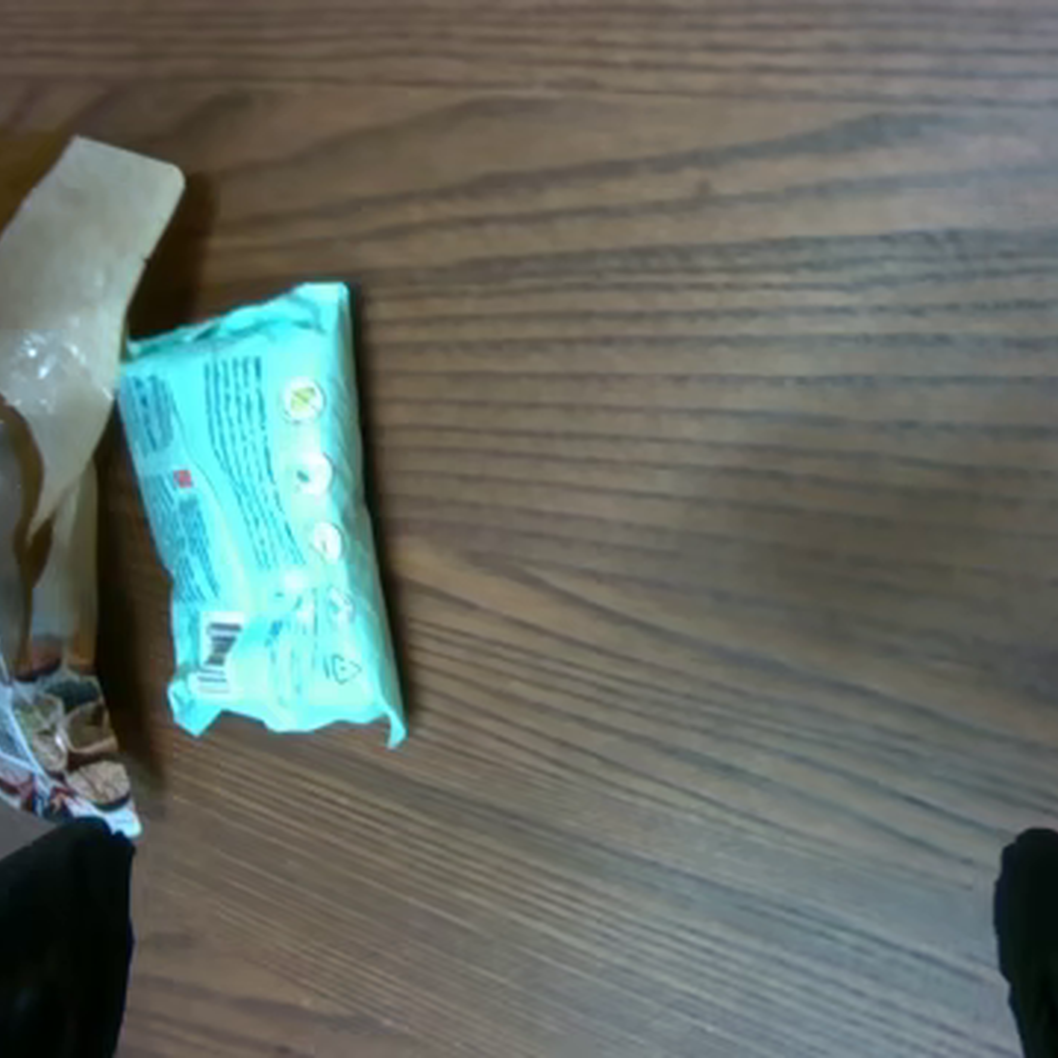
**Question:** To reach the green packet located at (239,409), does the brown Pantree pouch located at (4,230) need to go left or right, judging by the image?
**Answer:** right

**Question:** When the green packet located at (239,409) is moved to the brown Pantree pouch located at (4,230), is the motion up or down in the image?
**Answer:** up

